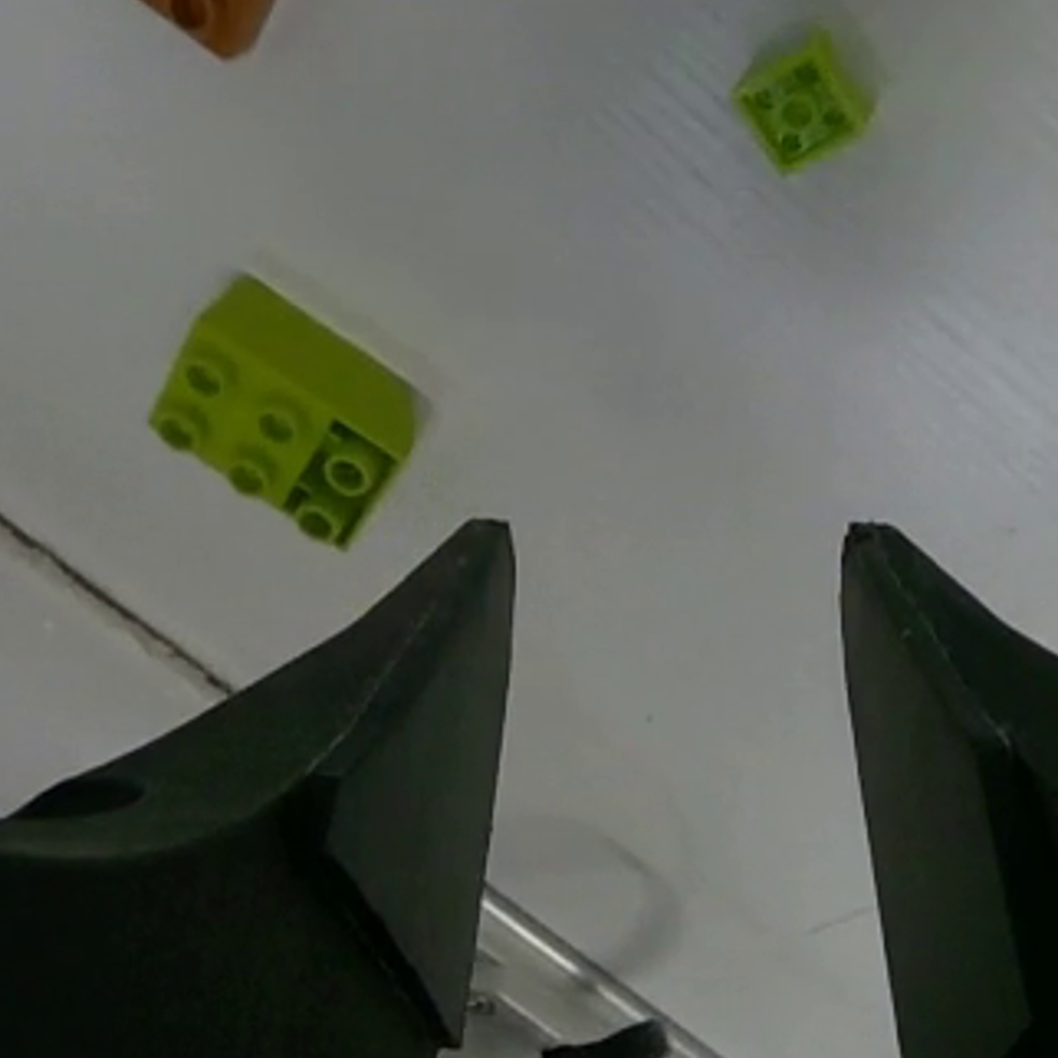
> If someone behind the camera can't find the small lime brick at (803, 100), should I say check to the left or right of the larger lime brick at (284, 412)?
right
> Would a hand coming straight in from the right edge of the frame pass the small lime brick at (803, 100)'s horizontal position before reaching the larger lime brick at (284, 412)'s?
yes
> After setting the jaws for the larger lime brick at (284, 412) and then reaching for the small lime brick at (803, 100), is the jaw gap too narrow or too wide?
too wide
